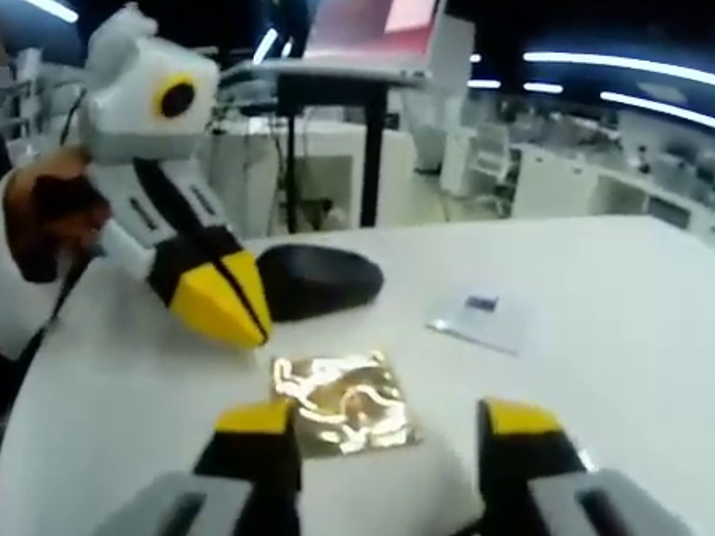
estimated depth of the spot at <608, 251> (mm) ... 374
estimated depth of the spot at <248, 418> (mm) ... 96
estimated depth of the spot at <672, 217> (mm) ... 1620
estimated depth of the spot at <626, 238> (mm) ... 445
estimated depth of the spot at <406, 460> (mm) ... 129
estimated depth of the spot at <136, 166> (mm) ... 160
